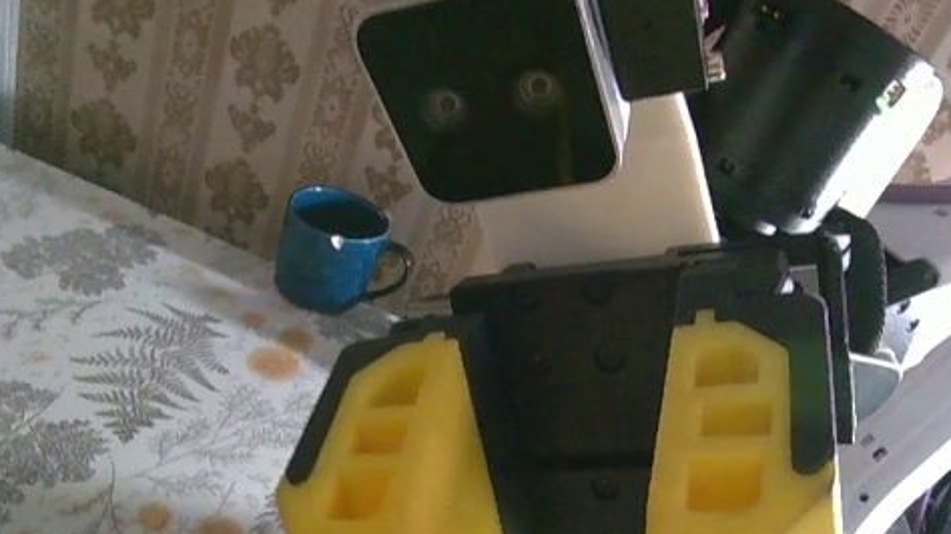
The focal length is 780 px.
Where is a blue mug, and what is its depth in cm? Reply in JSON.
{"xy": [332, 249], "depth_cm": 65.9}
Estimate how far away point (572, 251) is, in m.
0.176
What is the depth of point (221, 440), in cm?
54.4
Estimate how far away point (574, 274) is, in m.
0.160
